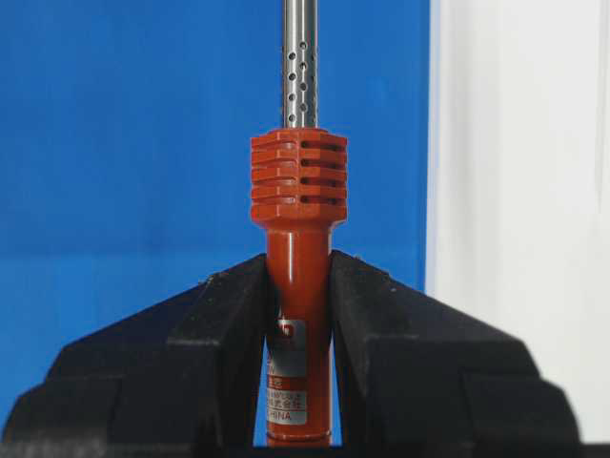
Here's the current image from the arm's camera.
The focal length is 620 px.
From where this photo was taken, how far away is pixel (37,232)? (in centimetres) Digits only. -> 29.2
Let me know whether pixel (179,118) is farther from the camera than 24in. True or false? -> False.
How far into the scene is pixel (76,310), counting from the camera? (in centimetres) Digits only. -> 30.0
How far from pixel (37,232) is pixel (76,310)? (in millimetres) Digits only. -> 42
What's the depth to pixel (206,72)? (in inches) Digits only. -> 11.6
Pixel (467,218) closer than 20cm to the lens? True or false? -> False.
